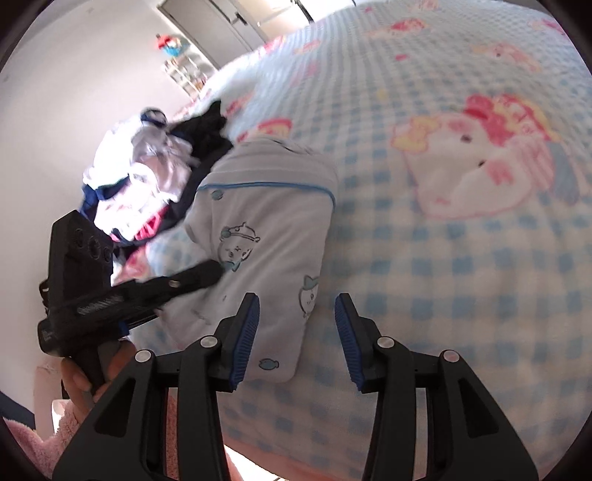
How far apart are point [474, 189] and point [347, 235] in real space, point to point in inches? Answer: 4.5
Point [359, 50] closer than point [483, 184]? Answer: No.
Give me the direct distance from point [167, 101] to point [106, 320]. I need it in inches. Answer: 107.5
